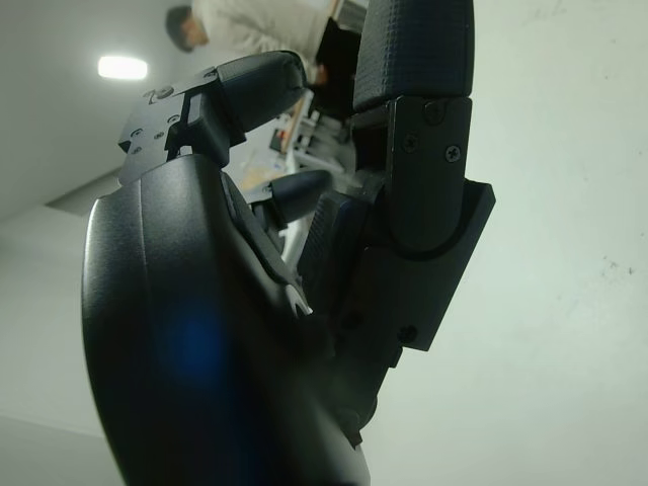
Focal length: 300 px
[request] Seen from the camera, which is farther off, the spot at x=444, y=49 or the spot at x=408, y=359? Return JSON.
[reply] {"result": "spot at x=408, y=359"}
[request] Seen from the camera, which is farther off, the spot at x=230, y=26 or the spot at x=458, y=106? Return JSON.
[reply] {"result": "spot at x=230, y=26"}
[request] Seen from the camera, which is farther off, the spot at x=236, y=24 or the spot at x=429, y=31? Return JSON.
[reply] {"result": "spot at x=236, y=24"}
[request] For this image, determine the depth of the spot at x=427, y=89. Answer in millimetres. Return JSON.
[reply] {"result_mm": 72}
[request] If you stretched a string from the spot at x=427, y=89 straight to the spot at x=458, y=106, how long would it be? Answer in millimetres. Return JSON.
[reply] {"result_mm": 8}
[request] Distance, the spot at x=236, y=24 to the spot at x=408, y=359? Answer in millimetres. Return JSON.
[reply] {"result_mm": 1509}
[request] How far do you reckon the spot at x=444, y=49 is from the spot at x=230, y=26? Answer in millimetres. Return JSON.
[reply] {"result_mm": 1571}
